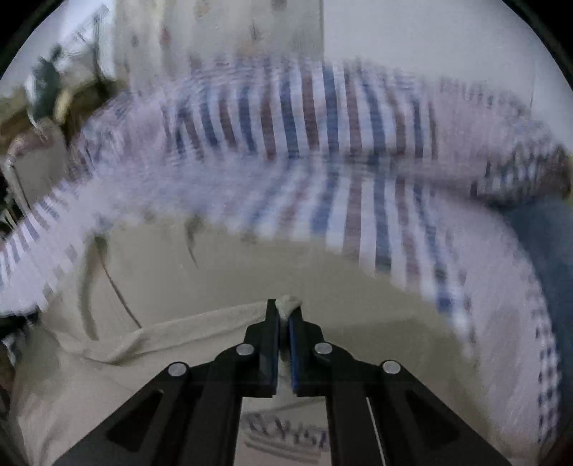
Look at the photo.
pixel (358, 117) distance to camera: 36 cm
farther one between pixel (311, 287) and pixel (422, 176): pixel (422, 176)
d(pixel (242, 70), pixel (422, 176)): 50 cm
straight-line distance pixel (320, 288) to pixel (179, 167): 42 cm
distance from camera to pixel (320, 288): 24 cm
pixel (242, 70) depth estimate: 41 cm
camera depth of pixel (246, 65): 42 cm
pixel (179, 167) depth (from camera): 45 cm
